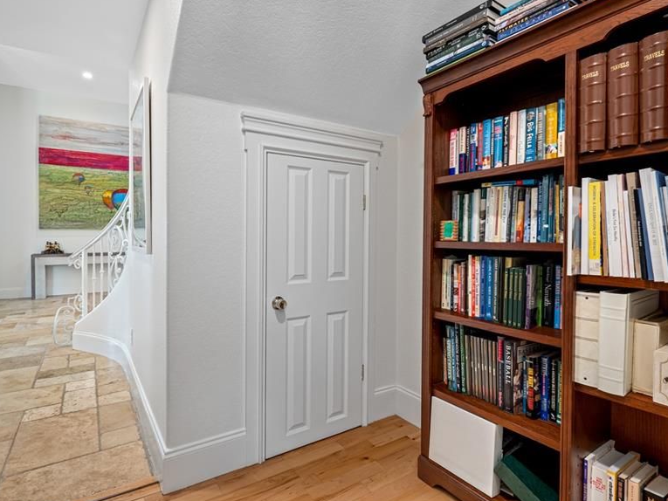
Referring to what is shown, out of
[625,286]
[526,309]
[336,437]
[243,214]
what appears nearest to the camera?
[625,286]

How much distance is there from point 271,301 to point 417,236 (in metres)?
1.05

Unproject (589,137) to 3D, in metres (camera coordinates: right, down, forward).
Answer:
(0.86, -0.38, 1.24)

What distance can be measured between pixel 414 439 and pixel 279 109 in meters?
2.15

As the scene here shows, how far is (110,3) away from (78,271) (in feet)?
17.2

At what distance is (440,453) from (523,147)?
4.82ft

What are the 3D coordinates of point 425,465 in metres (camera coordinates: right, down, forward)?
(0.45, 1.07, 1.88)

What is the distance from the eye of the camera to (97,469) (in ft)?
6.35

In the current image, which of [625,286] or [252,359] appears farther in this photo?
[252,359]

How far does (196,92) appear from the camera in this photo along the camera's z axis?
1745mm

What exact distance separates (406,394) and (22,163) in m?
6.59

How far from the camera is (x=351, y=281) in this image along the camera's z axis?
2347mm

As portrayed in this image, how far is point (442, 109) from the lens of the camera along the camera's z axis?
1.79 meters

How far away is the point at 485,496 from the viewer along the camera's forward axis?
1647 mm

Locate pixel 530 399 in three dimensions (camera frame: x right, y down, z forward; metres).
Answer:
(0.82, 0.62, 1.58)

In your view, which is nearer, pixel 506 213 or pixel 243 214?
pixel 506 213

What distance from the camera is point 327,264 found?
224cm

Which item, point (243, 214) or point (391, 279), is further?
point (391, 279)

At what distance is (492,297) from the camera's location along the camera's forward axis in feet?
5.46

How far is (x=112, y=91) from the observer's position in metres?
5.03

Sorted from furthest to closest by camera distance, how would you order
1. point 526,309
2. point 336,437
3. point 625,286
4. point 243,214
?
point 336,437, point 243,214, point 526,309, point 625,286

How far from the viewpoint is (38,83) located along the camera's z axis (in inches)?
189

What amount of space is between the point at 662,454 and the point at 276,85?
2269 mm
